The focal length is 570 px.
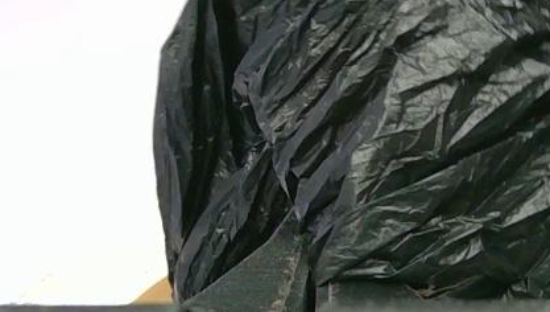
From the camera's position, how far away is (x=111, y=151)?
0.734 metres

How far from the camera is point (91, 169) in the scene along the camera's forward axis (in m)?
0.739

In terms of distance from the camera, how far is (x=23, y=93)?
648mm

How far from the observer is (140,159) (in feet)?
2.477

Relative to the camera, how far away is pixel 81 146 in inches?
28.04

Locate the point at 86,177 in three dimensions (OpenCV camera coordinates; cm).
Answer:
(-22.9, 2.6, 74.2)

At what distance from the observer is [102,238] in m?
0.765

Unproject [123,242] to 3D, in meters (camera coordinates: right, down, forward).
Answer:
(-0.186, 0.108, 0.749)

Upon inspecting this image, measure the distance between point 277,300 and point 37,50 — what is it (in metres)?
0.613

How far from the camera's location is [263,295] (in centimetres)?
8.3

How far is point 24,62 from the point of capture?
63.0cm

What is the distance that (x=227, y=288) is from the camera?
3.44 inches

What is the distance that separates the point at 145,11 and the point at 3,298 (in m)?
0.391

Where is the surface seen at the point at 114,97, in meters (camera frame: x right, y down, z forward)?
(-0.184, -0.069, 0.691)

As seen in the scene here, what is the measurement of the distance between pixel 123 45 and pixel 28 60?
0.096 metres
